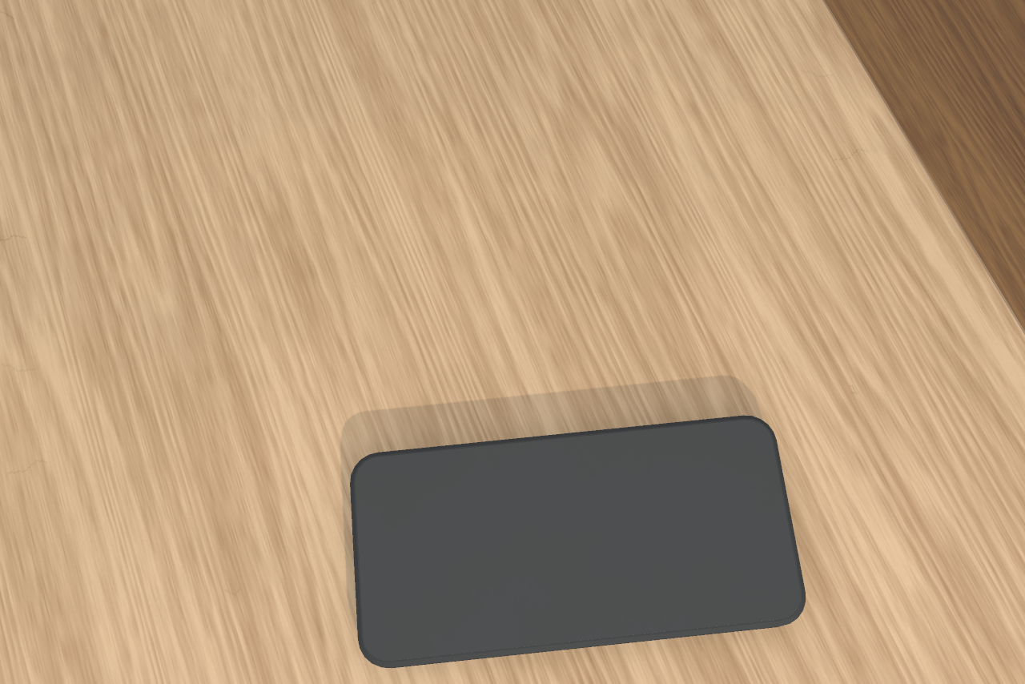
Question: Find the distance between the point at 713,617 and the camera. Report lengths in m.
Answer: 0.326

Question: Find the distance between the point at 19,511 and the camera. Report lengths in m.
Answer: 0.348

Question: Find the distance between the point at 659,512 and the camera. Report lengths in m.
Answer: 0.337

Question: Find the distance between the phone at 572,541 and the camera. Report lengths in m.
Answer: 0.335

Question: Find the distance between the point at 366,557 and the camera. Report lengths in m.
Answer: 0.333

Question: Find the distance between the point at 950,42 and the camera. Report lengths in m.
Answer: 1.399

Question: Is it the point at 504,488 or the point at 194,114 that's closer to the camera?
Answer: point at 504,488

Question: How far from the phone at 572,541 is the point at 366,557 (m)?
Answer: 0.067

